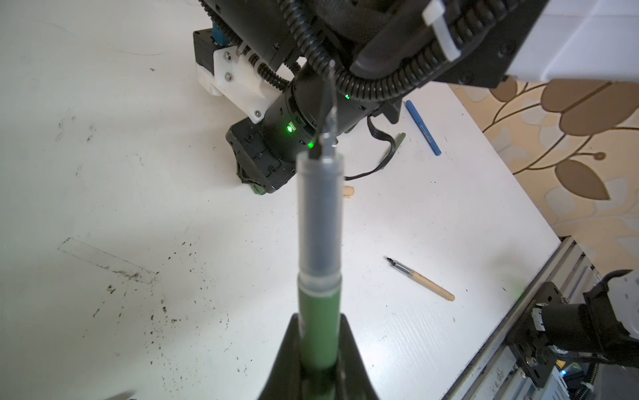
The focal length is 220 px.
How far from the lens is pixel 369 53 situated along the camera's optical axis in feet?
0.345

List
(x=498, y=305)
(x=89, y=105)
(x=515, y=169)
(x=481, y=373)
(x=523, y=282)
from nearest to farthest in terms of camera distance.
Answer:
(x=89, y=105) < (x=481, y=373) < (x=498, y=305) < (x=523, y=282) < (x=515, y=169)

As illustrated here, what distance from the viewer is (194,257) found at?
0.241m

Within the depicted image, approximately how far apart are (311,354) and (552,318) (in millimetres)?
492

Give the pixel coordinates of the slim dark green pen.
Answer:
(319, 222)

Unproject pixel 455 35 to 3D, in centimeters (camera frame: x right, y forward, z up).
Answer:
(5.3, 8.7, 6.0)

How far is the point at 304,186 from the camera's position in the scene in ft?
0.149

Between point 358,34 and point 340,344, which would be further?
point 358,34

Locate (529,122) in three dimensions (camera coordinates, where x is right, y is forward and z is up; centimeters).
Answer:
(54.2, 57.5, 18.5)

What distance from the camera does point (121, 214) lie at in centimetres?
23.3

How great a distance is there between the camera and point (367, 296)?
0.295m

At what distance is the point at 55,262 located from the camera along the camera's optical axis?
20.1 centimetres

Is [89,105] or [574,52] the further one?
[89,105]

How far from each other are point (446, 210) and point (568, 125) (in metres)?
0.400

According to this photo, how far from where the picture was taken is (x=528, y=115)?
57.3 cm

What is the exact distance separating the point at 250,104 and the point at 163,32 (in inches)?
11.04

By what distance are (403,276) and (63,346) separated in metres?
0.365

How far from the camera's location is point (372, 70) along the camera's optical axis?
11.0cm
